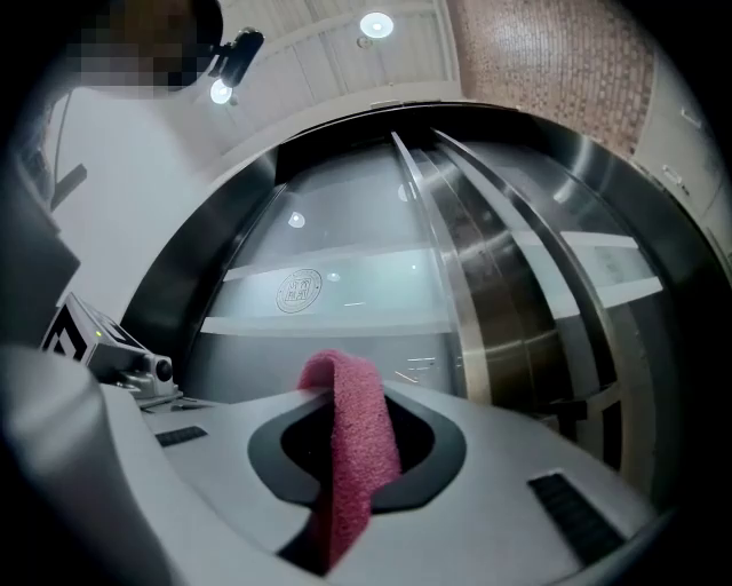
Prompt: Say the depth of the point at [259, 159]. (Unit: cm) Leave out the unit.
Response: 76.6

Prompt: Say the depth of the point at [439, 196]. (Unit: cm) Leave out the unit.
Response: 46.4

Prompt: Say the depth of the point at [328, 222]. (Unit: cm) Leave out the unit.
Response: 53.3

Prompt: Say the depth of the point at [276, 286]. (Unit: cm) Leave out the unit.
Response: 43.2

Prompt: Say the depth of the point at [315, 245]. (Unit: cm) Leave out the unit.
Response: 48.3

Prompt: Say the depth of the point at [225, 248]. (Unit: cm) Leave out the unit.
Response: 60.8

